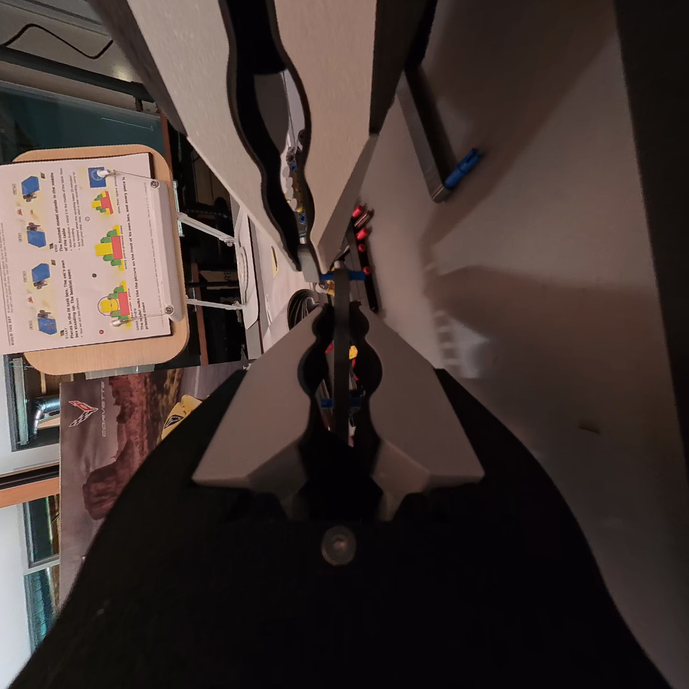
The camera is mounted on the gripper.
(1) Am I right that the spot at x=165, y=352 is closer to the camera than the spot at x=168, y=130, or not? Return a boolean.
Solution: True
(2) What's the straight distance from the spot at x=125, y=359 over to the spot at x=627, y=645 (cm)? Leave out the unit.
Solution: 54.9
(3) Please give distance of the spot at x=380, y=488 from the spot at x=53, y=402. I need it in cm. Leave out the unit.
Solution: 533.0
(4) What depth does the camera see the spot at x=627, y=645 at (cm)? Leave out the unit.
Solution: 4.3
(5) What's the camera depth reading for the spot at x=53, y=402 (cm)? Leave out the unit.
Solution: 375.3
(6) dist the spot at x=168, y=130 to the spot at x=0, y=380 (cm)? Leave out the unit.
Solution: 311.8
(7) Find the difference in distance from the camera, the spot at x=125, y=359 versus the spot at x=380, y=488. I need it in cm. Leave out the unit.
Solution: 36.6
